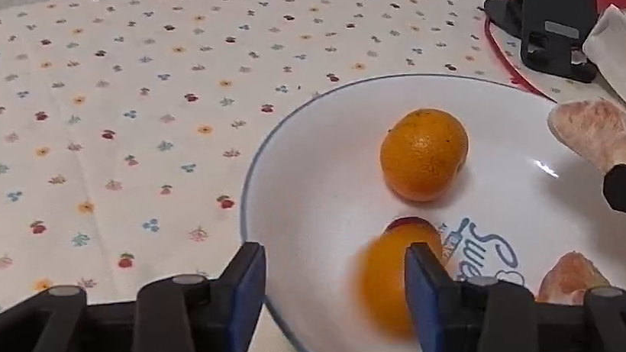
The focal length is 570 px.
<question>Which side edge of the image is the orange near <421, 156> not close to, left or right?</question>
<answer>left</answer>
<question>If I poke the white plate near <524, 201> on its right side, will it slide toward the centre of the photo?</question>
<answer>yes</answer>
